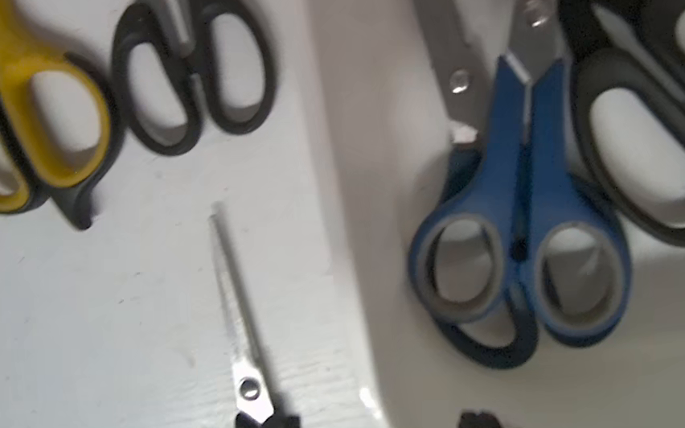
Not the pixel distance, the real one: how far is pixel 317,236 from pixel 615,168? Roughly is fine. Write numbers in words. One hundred five millimetres.
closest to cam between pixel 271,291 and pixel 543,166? Pixel 543,166.
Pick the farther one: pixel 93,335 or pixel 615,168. Pixel 93,335.
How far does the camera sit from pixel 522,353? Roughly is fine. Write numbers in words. One hundred eighty-eight millimetres.
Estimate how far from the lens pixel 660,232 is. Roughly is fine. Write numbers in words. One hundred seventy-one millimetres.
